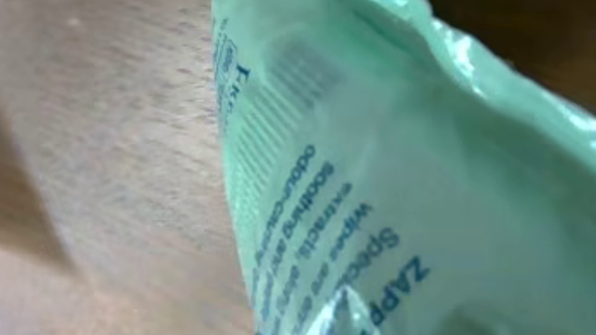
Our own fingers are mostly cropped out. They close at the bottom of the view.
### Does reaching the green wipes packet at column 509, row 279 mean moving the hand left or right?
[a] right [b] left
a

